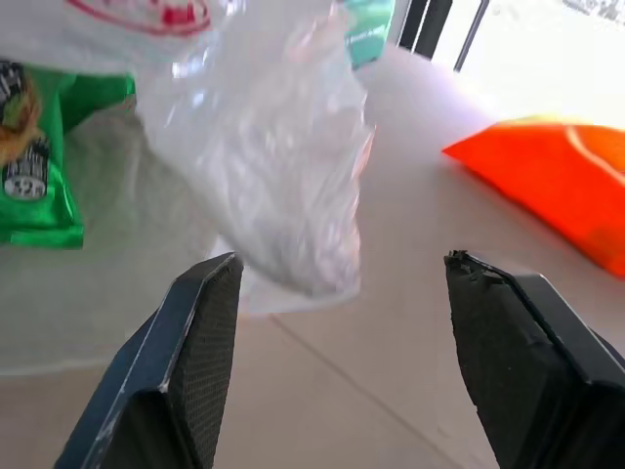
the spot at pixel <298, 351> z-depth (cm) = 15.9
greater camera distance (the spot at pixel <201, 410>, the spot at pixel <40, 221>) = spot at pixel <40, 221>
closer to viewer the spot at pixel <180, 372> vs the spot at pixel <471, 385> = spot at pixel <180, 372>
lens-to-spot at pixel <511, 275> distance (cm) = 7.4
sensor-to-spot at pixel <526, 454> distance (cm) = 6.3
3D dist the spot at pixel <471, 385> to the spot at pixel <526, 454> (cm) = 1.9
